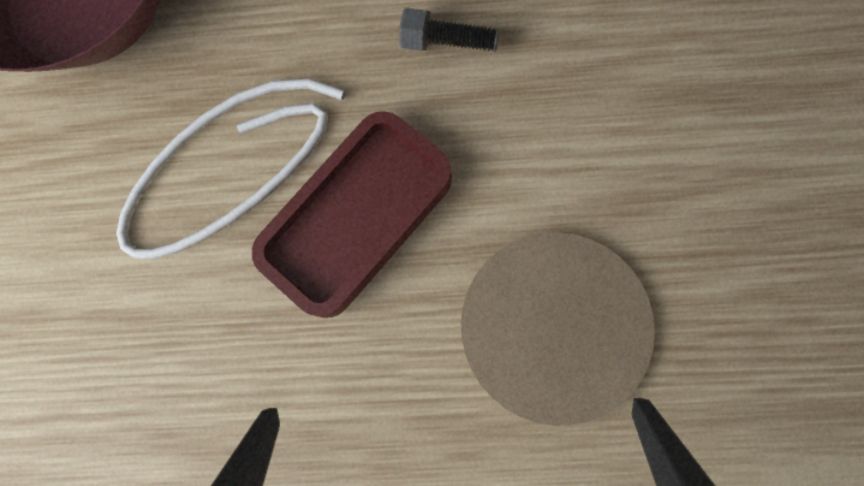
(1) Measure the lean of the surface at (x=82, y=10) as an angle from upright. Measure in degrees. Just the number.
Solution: 90
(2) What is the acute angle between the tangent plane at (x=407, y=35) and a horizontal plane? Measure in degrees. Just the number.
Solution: 60
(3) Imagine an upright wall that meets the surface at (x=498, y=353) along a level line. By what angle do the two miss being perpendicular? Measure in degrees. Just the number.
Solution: 0
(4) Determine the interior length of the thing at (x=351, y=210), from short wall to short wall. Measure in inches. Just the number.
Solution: 3
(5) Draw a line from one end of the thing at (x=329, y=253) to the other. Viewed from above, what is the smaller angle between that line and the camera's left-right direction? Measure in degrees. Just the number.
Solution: 49
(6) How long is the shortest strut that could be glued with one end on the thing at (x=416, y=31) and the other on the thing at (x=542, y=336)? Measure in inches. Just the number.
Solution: 4
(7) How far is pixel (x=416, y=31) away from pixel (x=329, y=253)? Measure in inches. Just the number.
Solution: 4
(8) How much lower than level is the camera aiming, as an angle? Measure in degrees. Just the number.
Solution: 78
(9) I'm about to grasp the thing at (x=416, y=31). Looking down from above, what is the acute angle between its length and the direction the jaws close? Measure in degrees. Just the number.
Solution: 12
